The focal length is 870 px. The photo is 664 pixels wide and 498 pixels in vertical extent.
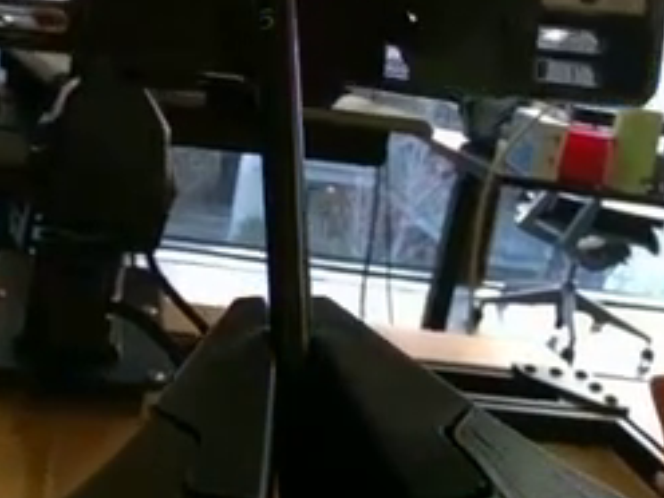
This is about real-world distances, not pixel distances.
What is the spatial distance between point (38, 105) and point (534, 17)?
0.818 metres

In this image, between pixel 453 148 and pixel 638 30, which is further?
pixel 453 148

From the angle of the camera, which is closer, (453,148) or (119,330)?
(119,330)

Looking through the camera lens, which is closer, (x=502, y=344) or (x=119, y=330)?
(x=119, y=330)

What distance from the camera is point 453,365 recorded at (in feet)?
2.141

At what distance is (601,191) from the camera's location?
7.350 ft

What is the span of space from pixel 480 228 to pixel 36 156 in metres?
2.239

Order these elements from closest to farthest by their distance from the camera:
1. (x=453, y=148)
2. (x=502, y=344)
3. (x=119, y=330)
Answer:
1. (x=119, y=330)
2. (x=502, y=344)
3. (x=453, y=148)

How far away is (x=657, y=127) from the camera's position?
2.278m

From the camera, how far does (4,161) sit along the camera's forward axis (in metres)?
0.792

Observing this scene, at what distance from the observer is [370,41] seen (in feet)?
0.728

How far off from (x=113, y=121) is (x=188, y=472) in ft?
1.426

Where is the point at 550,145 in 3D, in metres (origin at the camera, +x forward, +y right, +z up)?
(2.250, 0.537, 0.263)

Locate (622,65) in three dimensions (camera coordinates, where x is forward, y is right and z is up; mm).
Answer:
(237, 76, 49)

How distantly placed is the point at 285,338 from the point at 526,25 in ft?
0.493

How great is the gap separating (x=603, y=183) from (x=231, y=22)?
2194mm

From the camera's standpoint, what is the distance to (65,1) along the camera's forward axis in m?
0.207

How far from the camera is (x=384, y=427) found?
0.072 metres

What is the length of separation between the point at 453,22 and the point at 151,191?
11.99 inches

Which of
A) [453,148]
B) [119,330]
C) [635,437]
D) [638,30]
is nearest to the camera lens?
[638,30]

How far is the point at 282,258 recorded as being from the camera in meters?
0.096

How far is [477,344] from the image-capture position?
28.44 inches

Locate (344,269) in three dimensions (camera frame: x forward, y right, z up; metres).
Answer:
(3.575, 0.037, -0.076)
